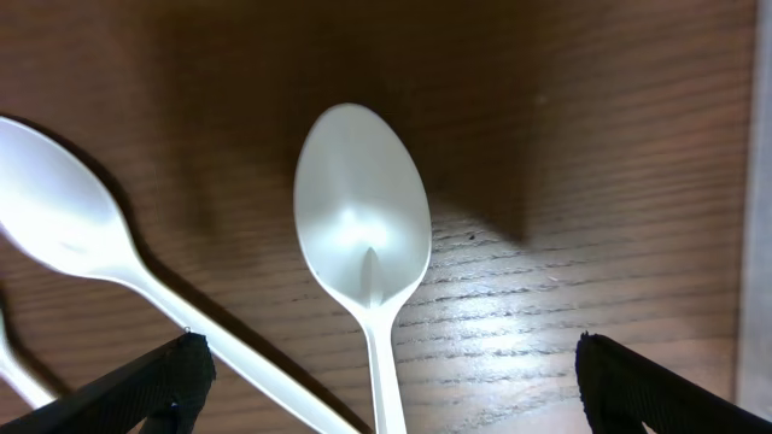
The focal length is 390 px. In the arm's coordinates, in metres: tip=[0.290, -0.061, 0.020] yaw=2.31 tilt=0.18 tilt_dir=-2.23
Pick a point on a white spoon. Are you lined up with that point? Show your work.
White spoon: at (33, 396)
Where the gripper would land: (388, 305)
Offset right in the image ~ -0.131 m
Offset up in the image ~ -0.046 m
Image right, in the arm's axes = (cos(yaw), sin(yaw)) = (cos(2.31), sin(2.31)) = (-0.674, 0.739)
Image up, in the arm's axes = (-sin(yaw), cos(yaw)) = (-0.739, -0.674)
Move = offset right * image right + offset up * image up = -0.131 * (-0.674, 0.739) + (-0.046) * (-0.739, -0.674) = (0.122, -0.066) m
New position = tip + move = (0.290, -0.061) + (0.122, -0.066) = (0.412, -0.127) m
Length of the move = sqrt(0.122**2 + (-0.066)**2) = 0.139 m
Lined up (within 0.02 m)? 0.139 >= 0.02, so no
